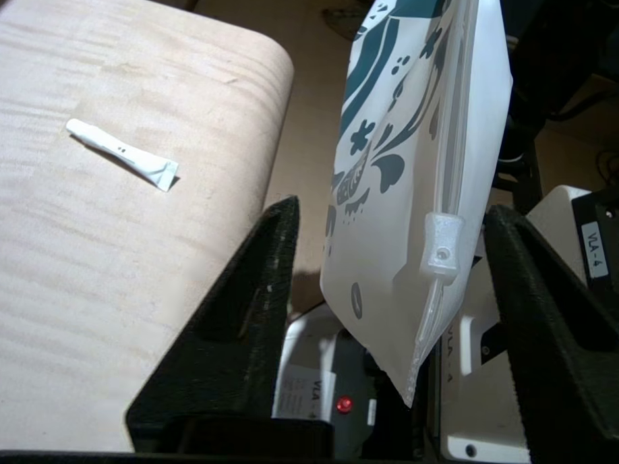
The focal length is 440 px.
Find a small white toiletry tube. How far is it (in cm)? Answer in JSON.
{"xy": [121, 154], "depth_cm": 27.1}
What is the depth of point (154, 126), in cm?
30.3
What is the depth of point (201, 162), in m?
0.299
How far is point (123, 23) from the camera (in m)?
0.345
